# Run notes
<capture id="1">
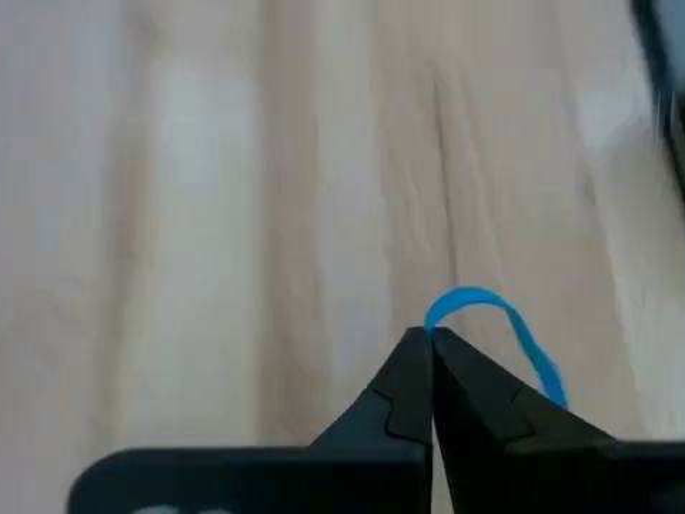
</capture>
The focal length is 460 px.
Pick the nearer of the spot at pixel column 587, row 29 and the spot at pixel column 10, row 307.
the spot at pixel column 10, row 307
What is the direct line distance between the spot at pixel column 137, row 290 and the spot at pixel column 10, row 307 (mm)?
37 mm
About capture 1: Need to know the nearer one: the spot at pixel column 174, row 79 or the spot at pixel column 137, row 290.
the spot at pixel column 137, row 290
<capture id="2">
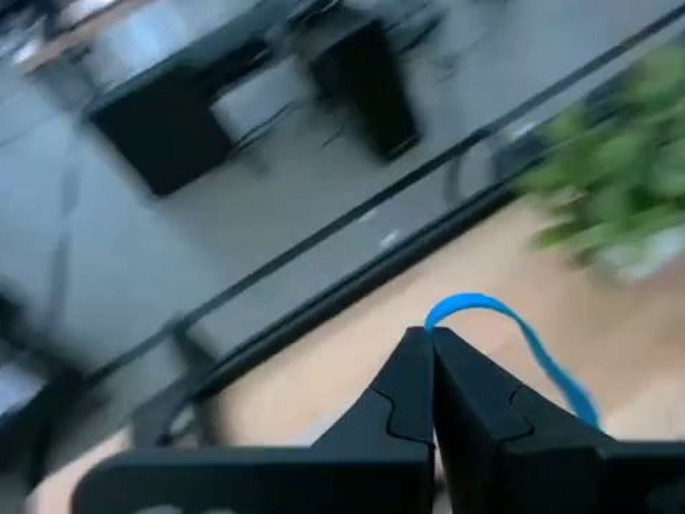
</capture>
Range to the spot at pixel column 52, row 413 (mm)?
1567 mm
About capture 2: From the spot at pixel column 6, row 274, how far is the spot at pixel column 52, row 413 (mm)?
1261 mm
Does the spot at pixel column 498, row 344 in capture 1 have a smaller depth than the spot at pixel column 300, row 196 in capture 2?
yes
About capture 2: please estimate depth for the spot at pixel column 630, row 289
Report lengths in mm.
349 mm
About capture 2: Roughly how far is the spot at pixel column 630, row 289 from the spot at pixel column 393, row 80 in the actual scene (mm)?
1606 mm
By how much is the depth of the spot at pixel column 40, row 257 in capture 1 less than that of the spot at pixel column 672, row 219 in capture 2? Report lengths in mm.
100 mm
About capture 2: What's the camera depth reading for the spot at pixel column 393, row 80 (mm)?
1789 mm
